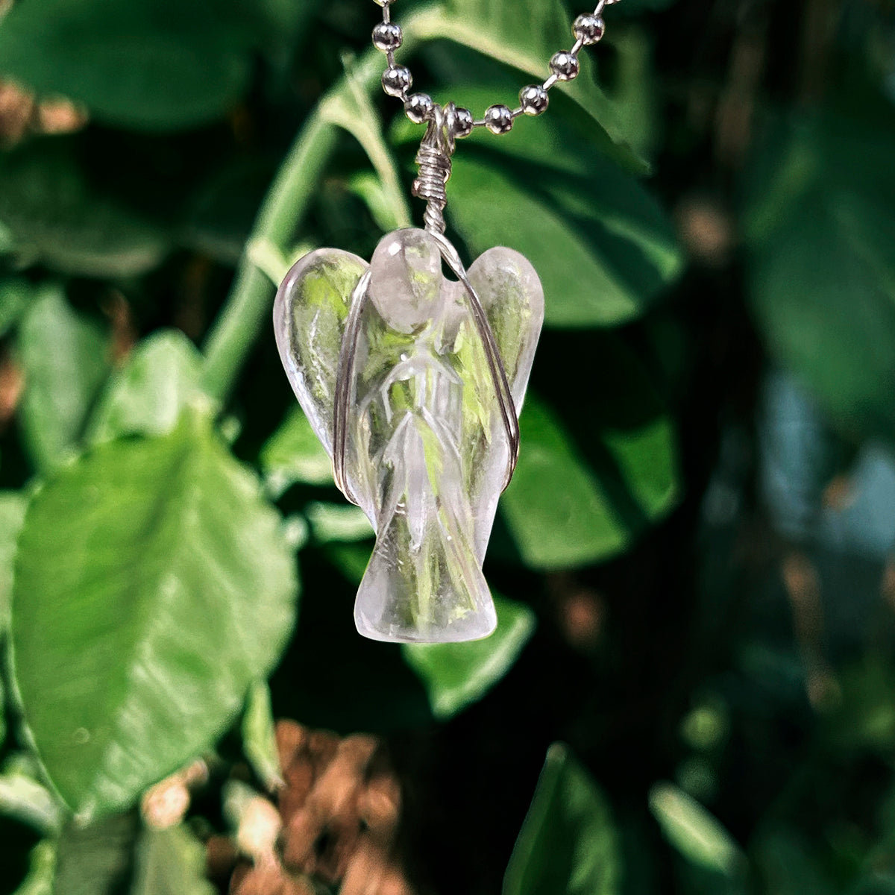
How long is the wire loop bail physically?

1.1 cm

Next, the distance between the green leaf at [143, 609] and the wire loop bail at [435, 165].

4.9 cm

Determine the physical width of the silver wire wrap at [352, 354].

1.5 cm

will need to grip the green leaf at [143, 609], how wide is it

2.5 cm

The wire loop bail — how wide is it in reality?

0.3 cm

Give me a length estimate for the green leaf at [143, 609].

3.8 cm

